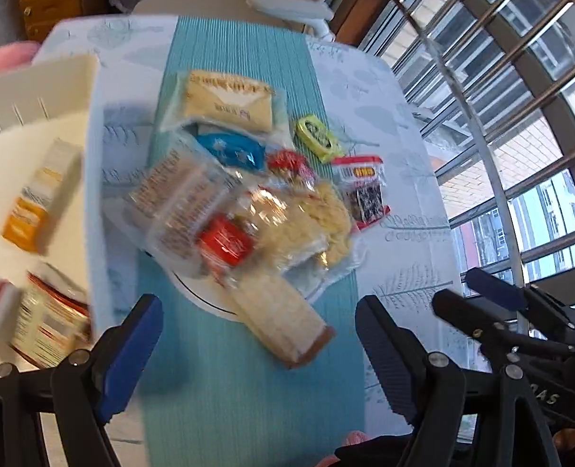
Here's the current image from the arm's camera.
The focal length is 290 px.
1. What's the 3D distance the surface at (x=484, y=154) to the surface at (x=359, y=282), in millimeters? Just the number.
391
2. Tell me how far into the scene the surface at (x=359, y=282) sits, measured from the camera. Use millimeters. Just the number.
326
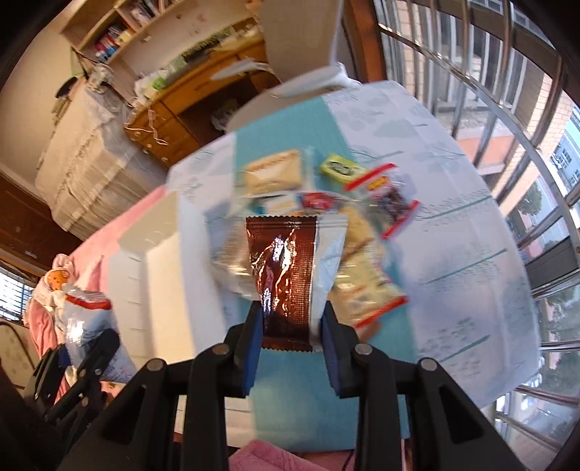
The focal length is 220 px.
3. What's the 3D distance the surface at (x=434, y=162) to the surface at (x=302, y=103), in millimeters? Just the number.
335
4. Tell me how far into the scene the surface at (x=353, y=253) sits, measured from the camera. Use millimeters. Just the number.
239
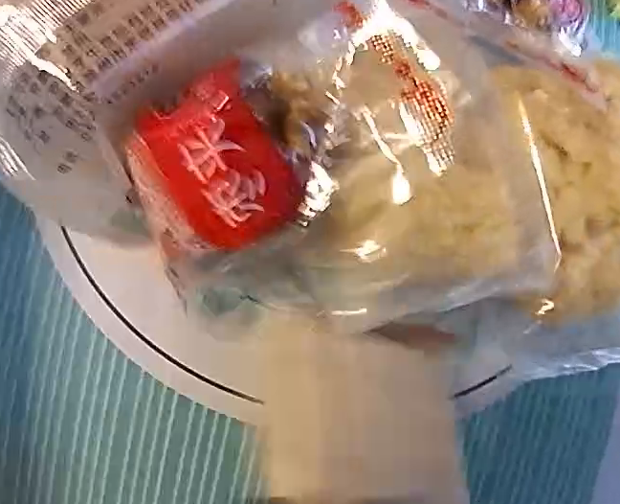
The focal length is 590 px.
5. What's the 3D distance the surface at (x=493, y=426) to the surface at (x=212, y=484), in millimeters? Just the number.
89
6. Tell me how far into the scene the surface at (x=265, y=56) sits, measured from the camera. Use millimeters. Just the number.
116
